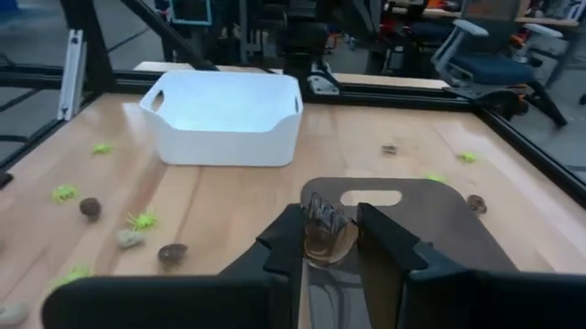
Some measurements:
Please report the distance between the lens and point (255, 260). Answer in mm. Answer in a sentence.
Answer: From where the picture was taken, point (255, 260) is about 65 mm away.
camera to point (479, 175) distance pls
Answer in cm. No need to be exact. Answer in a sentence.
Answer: Relative to the camera, point (479, 175) sits at a depth of 42 cm.
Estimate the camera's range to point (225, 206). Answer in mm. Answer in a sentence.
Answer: Point (225, 206) sits 338 mm from the camera.
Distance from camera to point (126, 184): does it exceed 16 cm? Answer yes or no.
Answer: yes
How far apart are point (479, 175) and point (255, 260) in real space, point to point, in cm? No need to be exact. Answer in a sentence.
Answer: The real-world distance between point (479, 175) and point (255, 260) is approximately 45 cm.
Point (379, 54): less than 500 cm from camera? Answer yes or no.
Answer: yes
